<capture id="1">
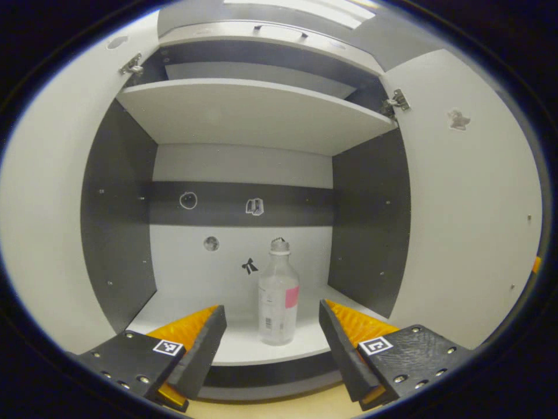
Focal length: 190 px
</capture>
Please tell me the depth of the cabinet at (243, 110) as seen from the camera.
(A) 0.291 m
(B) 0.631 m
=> (A) 0.291 m
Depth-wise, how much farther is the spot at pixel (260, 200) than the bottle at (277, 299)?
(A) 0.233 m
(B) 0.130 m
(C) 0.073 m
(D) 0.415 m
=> (A) 0.233 m
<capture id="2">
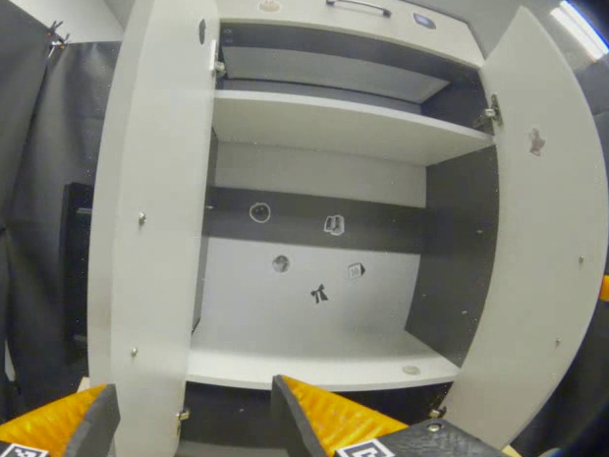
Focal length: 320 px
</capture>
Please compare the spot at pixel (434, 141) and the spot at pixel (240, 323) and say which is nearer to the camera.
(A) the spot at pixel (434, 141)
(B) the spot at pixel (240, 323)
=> (A) the spot at pixel (434, 141)
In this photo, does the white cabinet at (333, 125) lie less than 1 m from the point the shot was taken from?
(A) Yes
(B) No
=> (A) Yes
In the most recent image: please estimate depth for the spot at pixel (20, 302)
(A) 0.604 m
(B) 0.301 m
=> (A) 0.604 m
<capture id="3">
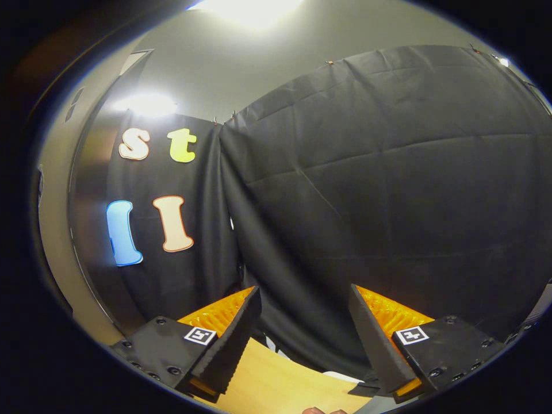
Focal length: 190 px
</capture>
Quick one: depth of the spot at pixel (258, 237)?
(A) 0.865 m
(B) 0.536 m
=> (A) 0.865 m
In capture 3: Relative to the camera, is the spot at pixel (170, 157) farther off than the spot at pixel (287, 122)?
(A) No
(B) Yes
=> (B) Yes
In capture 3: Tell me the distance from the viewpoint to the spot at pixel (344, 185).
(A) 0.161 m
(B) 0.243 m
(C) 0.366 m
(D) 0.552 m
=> (D) 0.552 m
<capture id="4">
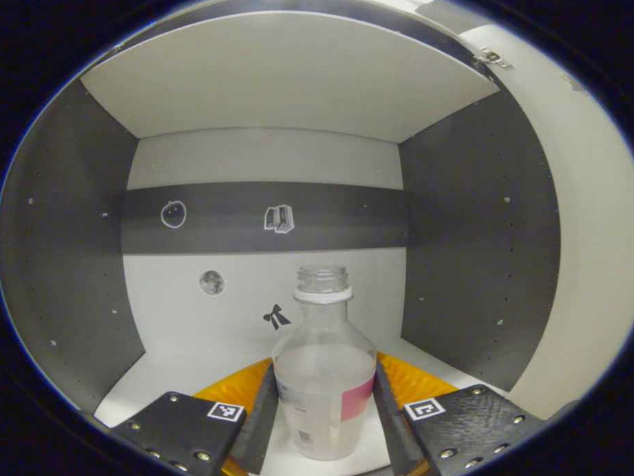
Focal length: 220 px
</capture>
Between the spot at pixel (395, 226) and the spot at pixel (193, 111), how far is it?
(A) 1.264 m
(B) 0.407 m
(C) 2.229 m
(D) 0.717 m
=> (B) 0.407 m
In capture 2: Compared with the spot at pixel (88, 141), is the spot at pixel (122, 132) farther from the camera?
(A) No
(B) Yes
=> (A) No
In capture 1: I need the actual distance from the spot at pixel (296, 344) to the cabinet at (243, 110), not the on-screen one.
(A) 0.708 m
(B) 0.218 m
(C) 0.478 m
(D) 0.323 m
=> (C) 0.478 m
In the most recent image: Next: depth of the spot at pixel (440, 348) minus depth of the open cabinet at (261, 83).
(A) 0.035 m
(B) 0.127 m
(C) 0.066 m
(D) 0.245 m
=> (C) 0.066 m
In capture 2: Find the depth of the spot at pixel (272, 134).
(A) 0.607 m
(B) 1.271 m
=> (A) 0.607 m
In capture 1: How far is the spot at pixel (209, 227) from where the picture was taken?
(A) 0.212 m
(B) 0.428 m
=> (B) 0.428 m
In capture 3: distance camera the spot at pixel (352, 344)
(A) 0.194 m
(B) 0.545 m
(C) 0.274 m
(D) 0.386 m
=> (B) 0.545 m
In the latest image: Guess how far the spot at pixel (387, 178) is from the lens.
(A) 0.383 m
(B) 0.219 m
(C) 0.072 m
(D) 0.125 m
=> (A) 0.383 m
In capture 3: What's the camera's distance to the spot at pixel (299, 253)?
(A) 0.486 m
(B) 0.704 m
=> (B) 0.704 m
